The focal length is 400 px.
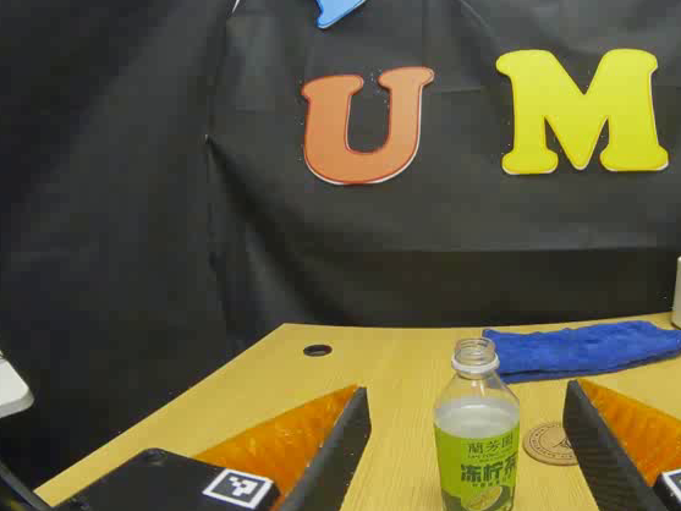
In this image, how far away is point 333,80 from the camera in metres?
0.785

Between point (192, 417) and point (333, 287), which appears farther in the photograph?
point (333, 287)

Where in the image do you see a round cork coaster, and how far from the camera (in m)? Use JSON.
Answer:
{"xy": [550, 443], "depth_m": 0.317}

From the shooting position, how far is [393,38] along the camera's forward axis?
2.424 feet

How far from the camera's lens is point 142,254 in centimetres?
75.2

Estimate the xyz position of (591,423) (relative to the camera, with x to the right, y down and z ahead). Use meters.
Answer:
(0.077, 0.067, 0.099)

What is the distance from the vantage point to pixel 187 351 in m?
0.820

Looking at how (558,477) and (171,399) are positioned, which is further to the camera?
(171,399)

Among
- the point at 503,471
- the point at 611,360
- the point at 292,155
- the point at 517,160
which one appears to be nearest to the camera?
the point at 503,471

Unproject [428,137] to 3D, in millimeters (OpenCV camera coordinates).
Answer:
(163, -261, 716)

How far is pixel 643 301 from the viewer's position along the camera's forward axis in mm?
592

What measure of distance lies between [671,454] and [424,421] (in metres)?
0.380

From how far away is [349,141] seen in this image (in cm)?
77.8

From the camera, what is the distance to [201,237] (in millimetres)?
862

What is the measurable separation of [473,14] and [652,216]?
24.15 inches

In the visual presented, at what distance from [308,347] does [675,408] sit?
1.908 ft

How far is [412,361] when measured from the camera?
59.8 centimetres

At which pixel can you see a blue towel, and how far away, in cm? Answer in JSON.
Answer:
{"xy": [586, 349], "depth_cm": 47.8}

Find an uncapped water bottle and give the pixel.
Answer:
[476,452]

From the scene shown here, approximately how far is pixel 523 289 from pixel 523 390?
0.291 metres
